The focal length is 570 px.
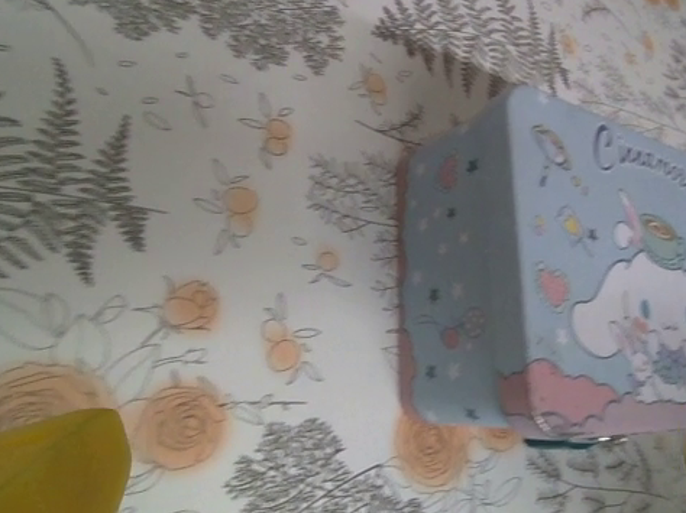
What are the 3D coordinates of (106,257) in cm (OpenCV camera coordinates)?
(-7.7, 0.0, 19.3)

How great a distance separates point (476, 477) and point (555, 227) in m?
0.122

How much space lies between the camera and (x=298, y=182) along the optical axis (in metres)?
0.236

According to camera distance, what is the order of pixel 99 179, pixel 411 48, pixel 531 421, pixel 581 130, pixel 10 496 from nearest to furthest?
pixel 10 496 → pixel 531 421 → pixel 99 179 → pixel 581 130 → pixel 411 48

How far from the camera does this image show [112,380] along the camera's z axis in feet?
0.613

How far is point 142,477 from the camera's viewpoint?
18.6 cm

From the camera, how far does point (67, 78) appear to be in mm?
198

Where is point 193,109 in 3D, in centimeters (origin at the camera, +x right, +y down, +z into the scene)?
(-5.7, -5.7, 21.9)

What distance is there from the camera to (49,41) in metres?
0.197

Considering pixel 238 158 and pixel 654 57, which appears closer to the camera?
pixel 238 158

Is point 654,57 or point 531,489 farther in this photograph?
point 654,57

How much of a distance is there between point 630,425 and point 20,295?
0.679 feet

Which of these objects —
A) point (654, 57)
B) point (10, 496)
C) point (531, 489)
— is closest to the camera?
point (10, 496)

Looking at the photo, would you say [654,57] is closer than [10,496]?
No

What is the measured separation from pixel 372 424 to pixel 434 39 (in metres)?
0.201

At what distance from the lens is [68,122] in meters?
0.195

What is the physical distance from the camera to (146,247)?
0.200m

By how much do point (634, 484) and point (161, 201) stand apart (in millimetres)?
287

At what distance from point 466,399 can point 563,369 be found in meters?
0.036

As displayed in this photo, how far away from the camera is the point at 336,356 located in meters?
0.228

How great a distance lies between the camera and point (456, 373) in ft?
0.681

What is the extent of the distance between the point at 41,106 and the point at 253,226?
81mm

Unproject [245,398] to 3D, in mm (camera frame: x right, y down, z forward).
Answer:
(-34, 50, 207)
